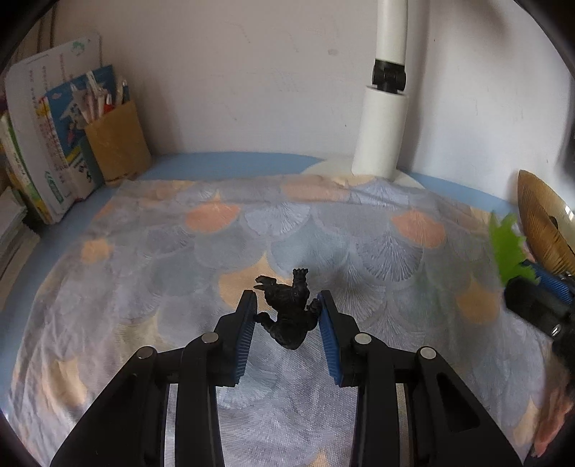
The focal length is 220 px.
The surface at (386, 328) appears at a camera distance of 5 inches.
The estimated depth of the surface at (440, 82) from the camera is 7 inches.
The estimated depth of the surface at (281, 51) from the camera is 8 inches.
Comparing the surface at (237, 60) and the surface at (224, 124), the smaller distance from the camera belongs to the surface at (237, 60).
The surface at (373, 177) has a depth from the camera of 8 inches.
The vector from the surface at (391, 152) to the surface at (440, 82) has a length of 6 inches.
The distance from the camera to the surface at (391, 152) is 7 inches.
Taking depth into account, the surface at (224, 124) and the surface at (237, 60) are 4 inches apart.
